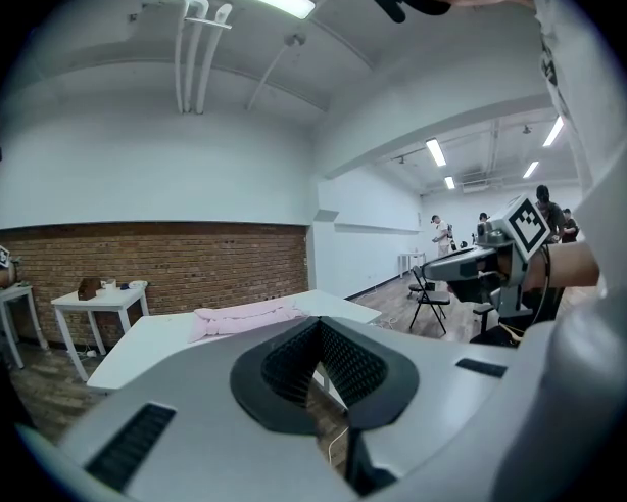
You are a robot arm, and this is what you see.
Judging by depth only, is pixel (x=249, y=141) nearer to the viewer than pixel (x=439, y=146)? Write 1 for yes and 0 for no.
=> 1
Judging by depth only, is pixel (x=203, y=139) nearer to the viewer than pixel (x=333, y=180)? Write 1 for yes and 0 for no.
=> 1
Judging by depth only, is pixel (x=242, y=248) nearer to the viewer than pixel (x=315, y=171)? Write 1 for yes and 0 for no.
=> 1
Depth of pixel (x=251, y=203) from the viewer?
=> About 1.71 m
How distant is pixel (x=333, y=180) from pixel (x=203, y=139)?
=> About 1.83 m
